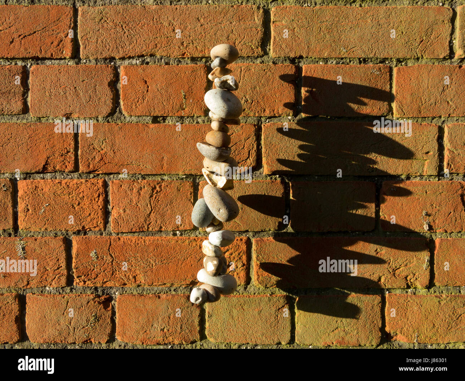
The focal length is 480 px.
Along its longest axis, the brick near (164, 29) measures 8.8 inches.
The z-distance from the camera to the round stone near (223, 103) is 19.9 inches.
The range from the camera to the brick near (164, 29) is 23.0 inches.
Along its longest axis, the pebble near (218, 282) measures 1.8 inches.
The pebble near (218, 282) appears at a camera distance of 20.3 inches.
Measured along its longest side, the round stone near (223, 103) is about 1.7 inches.
